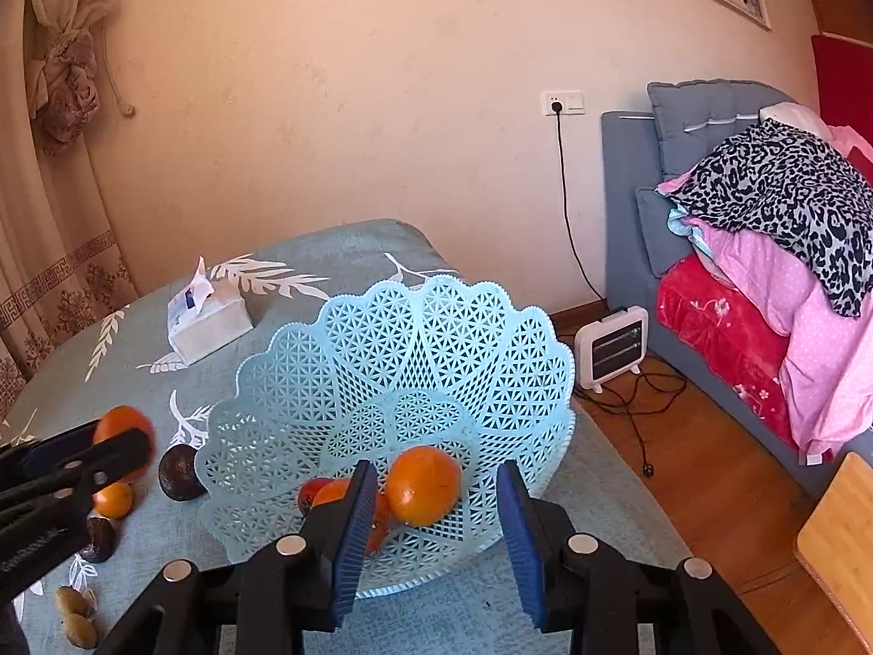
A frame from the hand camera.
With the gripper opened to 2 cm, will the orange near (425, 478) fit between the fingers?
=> no
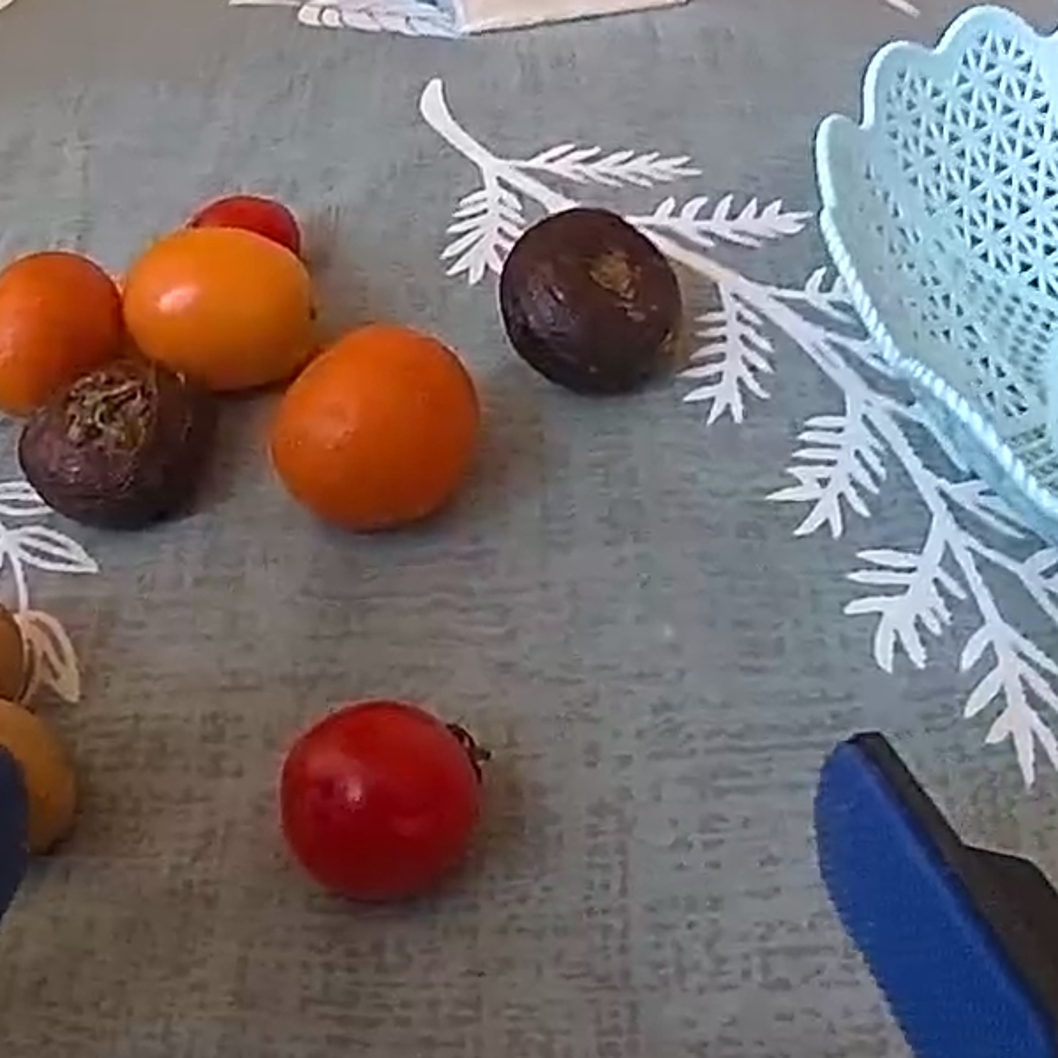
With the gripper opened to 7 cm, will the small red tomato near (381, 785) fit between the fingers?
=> yes
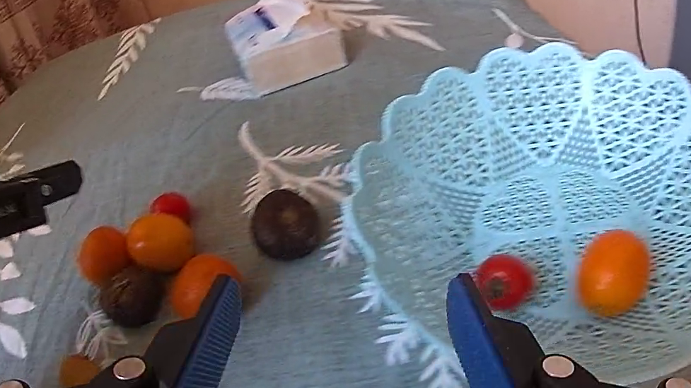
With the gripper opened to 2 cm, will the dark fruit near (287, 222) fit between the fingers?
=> no
